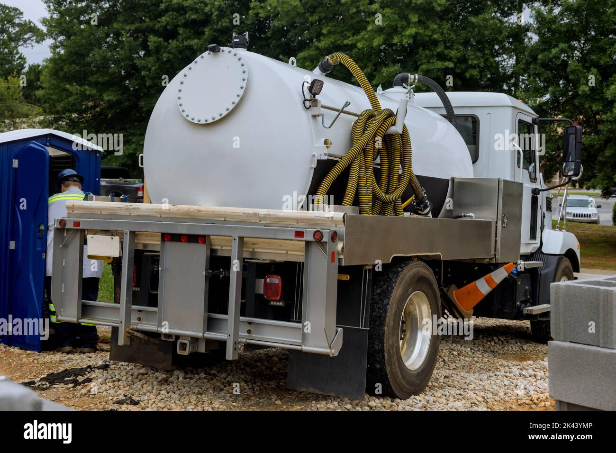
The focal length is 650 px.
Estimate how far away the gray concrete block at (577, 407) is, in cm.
437.9
